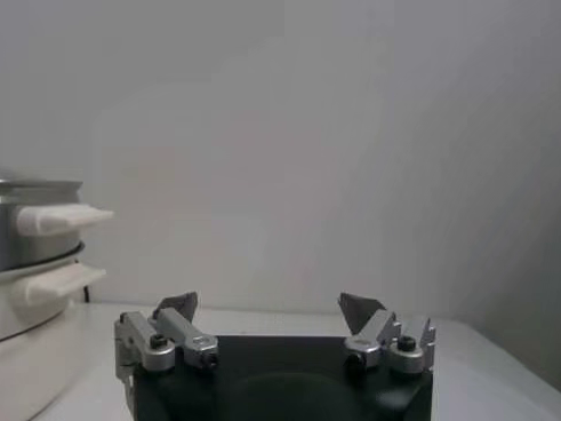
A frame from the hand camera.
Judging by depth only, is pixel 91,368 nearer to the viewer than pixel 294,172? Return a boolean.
True

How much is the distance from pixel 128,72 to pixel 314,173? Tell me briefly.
14.2 inches

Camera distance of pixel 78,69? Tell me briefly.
24.3 inches.

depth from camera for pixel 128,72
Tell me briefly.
Approximately 24.4 inches.

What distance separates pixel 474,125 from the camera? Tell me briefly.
Depth: 25.2 inches.

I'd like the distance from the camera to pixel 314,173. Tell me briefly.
Maybe 25.2 inches.

